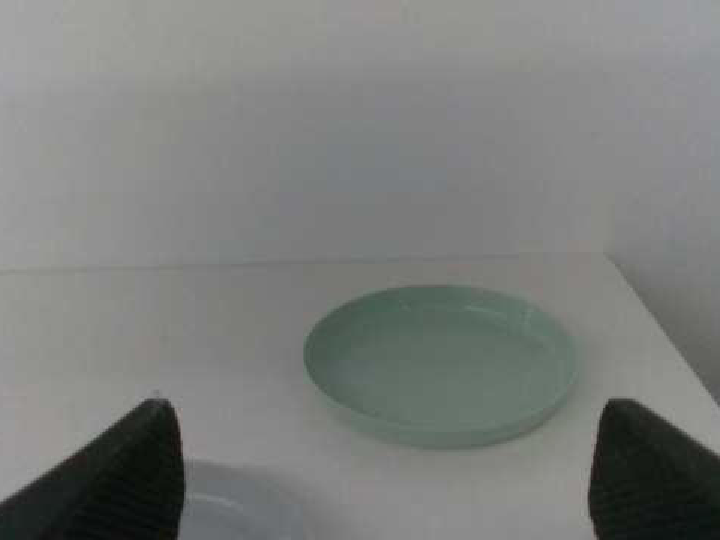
Q1. Figure out whether the spot at pixel [210, 206] or the green bowl seen at [441, 360] is nearer the camera.
A1. green bowl seen at [441, 360]

Q2. What distance is there between the spot at pixel [410, 486] and the spot at pixel [257, 381] in cm? Digits only.
A2. 14.2

Q3. How far is the spot at pixel [479, 375] from where the picture was taken in cm? Digits only.
A3. 47.6

Q4. What's the depth of the spot at pixel [143, 48] in this frame in cm? Digits only.
A4. 56.9

Q5. What's the straight distance from the green bowl seen at [441, 360] over to the spot at pixel [59, 125] in cm? Digits only.
A5. 39.3

Q6. Say the depth of the spot at pixel [410, 486]. In cm, please. Digits only.
A6. 38.1

